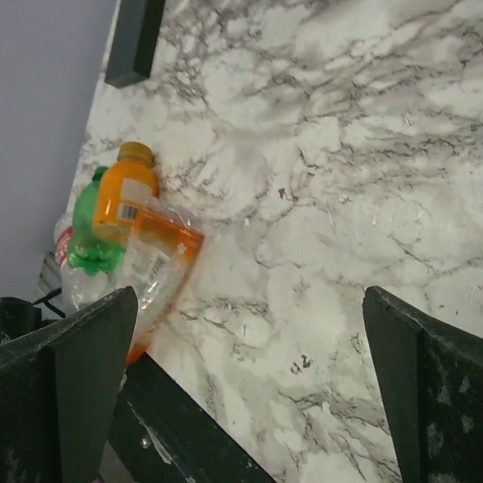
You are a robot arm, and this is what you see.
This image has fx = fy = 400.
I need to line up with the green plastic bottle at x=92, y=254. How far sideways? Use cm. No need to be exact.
Should be 20 centimeters left.

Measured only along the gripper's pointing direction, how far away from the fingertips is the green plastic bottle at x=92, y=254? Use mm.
215 millimeters or so.

